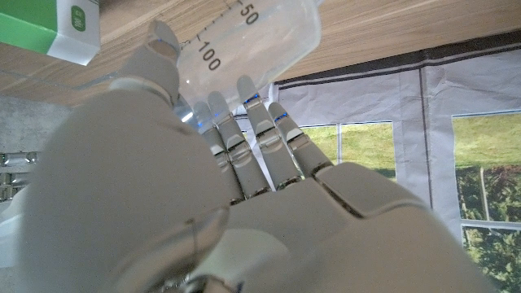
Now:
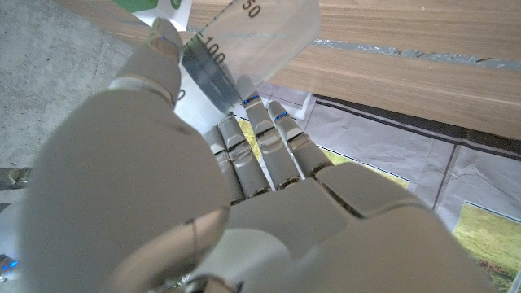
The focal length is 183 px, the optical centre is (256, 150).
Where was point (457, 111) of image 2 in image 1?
[401, 34]
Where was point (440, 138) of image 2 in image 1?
[403, 70]
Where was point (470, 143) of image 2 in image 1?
[432, 61]
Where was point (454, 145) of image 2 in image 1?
[419, 69]
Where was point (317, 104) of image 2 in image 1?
[281, 90]
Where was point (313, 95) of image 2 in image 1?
[274, 84]
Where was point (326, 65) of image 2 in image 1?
hidden
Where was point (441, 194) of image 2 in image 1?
[427, 119]
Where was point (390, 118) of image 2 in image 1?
[349, 72]
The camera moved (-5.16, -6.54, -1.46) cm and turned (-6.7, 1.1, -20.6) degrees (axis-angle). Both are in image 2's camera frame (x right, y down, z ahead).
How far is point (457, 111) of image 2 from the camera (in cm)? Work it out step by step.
Match in image 1: (401, 34)
Lens distortion: small, but non-square pixels can throw off triangulation
Depth by eye ≈ 35.0 cm
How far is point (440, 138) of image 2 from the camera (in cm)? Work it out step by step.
Match in image 1: (403, 70)
Lens distortion: small, but non-square pixels can throw off triangulation
Depth by eye ≈ 43.2 cm
